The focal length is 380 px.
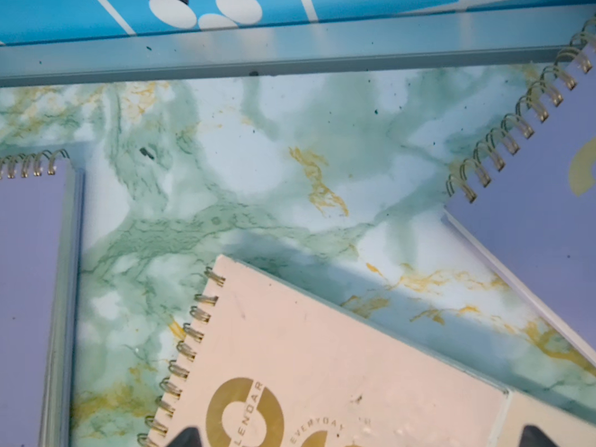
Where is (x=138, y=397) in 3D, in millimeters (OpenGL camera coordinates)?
(-77, -80, -195)

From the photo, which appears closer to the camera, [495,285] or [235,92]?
[495,285]

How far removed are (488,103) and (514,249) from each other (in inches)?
2.57

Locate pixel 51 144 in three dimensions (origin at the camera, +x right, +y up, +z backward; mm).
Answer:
(-136, 41, -233)

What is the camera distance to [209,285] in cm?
18.4

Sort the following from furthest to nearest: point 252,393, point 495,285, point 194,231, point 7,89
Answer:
point 7,89 > point 194,231 > point 252,393 > point 495,285

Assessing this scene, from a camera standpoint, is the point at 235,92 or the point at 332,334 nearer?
the point at 332,334

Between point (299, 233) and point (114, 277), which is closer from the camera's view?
point (299, 233)

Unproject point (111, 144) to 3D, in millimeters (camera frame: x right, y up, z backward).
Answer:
(-99, 40, -221)

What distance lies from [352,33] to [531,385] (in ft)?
0.589

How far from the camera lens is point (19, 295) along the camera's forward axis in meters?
0.205

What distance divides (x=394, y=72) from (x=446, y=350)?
0.400ft

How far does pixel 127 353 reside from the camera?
0.200 m

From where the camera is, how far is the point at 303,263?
0.178 m

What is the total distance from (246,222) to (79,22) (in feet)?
0.560

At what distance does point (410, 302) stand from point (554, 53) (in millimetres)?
126

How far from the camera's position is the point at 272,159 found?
7.49 inches

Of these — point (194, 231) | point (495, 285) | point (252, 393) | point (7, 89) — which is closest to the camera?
point (495, 285)

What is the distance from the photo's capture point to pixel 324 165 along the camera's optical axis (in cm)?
18.1

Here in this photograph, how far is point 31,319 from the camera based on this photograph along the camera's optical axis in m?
0.201

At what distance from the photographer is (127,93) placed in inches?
8.76

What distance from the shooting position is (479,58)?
172 mm

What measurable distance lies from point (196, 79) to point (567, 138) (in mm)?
183
